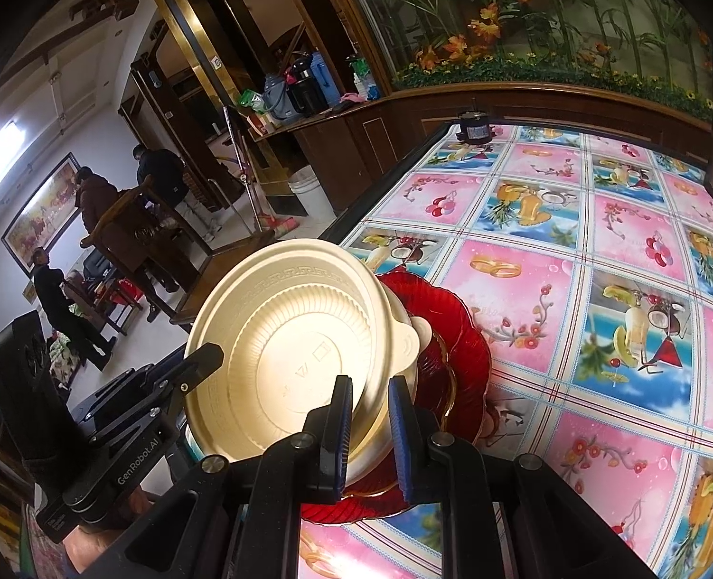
- What is the distance between the camera and the spot at (x=534, y=132)?
- 0.44 m.
- In this image, is the red plate at (x=457, y=343) over 0.12 m away from the camera? Write 1 for yes and 0 for no.
- 1
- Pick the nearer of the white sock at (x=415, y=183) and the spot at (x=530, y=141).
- The camera can't see the white sock from here.
- the depth at the spot at (x=176, y=233)?
- 2.75 m.
